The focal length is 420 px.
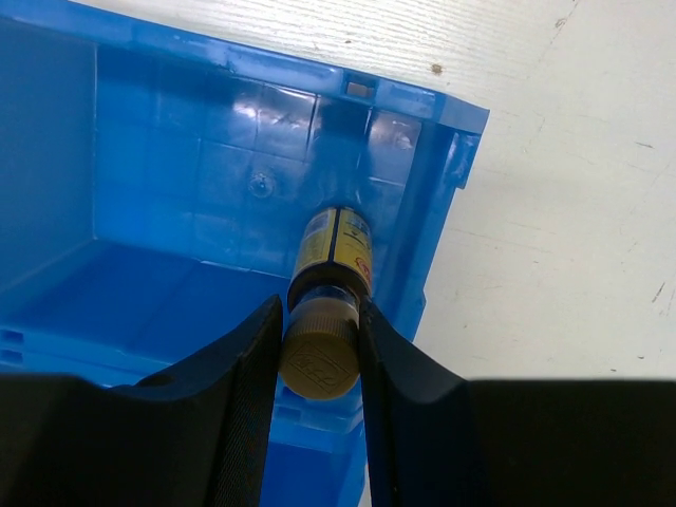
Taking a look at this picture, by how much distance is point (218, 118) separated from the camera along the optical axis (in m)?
0.257

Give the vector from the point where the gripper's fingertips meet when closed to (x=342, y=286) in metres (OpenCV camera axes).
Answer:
(0.008, -0.006, 0.019)

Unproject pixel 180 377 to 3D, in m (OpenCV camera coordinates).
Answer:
(-0.030, 0.022, 0.077)

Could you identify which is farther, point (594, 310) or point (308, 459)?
point (308, 459)

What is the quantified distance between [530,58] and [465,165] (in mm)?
93

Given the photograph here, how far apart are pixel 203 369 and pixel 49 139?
21.0cm

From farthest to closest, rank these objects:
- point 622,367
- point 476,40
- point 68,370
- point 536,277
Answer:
point 622,367, point 536,277, point 476,40, point 68,370

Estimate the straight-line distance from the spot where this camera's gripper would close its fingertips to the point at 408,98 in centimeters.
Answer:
8.1

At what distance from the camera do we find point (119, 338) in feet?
0.661

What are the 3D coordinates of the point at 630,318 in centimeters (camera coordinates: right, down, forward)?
(21.8, 4.4, 30.5)

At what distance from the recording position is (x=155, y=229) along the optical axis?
11.19 inches

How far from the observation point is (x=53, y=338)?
0.192 metres

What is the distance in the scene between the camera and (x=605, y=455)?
0.101ft

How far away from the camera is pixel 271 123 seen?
10.13 inches

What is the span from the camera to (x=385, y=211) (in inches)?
10.90

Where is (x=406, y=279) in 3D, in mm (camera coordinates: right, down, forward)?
(40, 11, 243)

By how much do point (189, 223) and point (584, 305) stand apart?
290 millimetres

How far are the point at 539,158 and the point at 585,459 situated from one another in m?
0.272

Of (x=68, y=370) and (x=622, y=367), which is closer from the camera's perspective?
(x=68, y=370)

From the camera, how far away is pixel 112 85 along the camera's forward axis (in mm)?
251

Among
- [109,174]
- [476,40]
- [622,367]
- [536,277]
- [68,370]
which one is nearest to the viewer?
[68,370]

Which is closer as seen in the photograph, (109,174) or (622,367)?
(109,174)

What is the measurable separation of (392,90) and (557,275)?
212 millimetres

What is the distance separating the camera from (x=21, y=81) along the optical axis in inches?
7.71

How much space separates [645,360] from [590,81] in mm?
217

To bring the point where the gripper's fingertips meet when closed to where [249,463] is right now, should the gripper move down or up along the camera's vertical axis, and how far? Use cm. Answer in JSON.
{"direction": "down", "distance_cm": 2.9}

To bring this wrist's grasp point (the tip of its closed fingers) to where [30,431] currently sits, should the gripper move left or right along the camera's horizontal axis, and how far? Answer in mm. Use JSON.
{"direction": "left", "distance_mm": 18}
